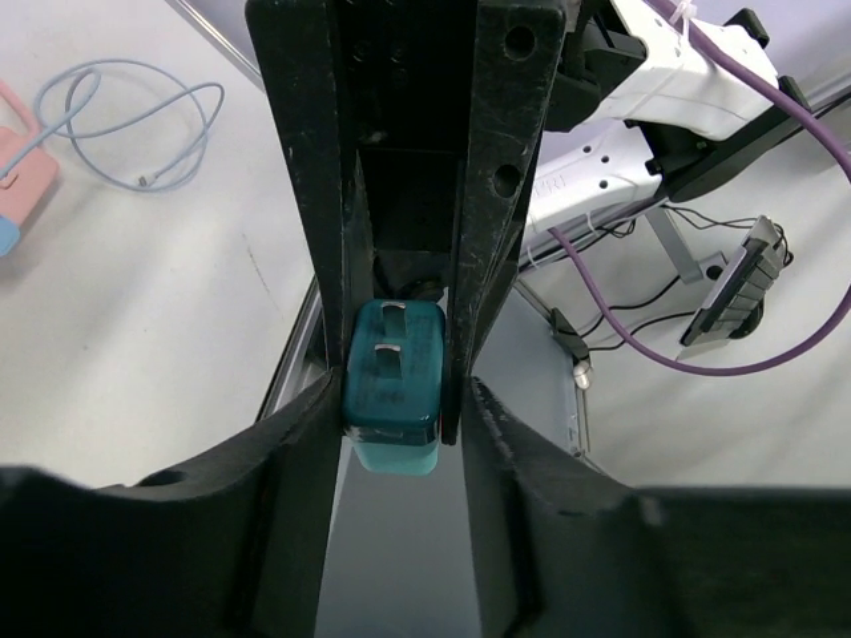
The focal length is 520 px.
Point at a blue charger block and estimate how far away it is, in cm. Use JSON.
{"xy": [391, 392], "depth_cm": 14.1}
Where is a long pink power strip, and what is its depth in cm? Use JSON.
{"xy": [31, 178], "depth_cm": 35.7}
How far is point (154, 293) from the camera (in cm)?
41.9
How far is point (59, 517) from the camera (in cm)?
3.7
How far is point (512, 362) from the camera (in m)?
0.824
